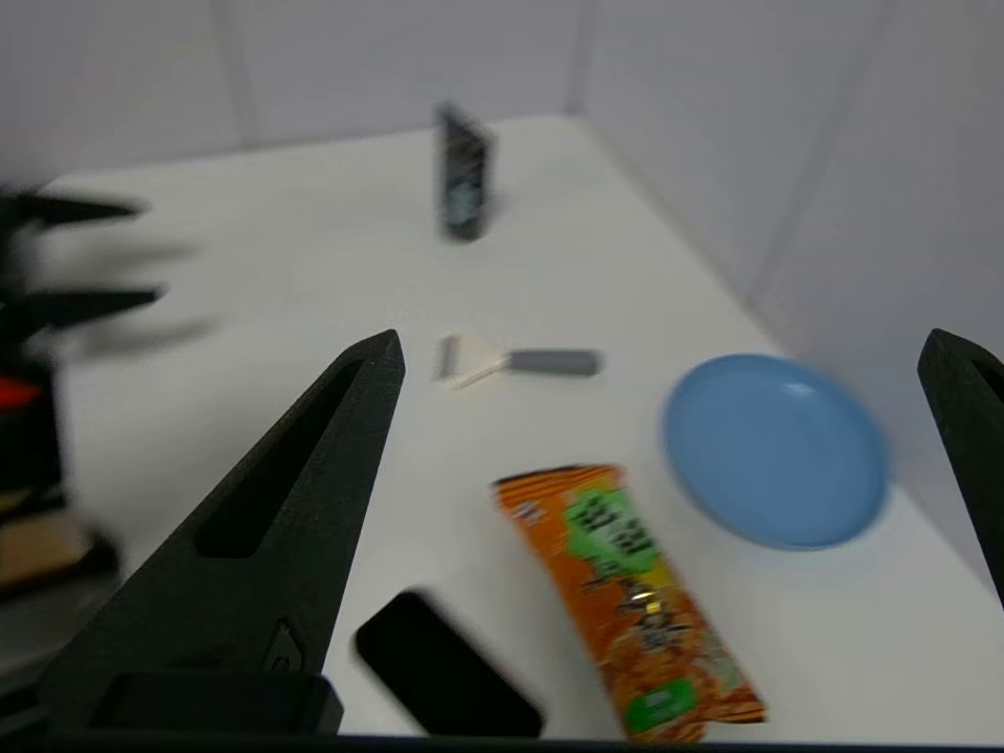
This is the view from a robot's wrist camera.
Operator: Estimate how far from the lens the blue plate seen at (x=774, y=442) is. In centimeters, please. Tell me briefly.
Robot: The distance between the lens and the blue plate seen at (x=774, y=442) is 61.3cm.
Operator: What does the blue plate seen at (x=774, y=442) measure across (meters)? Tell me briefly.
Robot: The physical width of the blue plate seen at (x=774, y=442) comes out to 0.200m.
